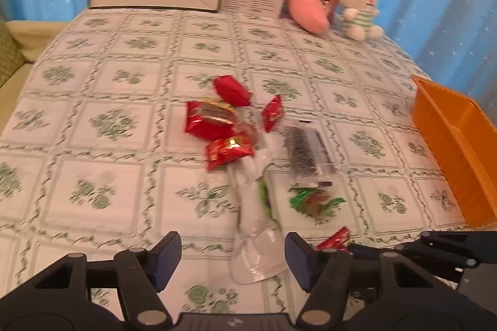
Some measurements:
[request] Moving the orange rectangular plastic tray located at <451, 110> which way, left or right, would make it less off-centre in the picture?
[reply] Left.
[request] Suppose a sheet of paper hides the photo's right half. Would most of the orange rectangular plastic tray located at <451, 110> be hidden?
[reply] Yes.
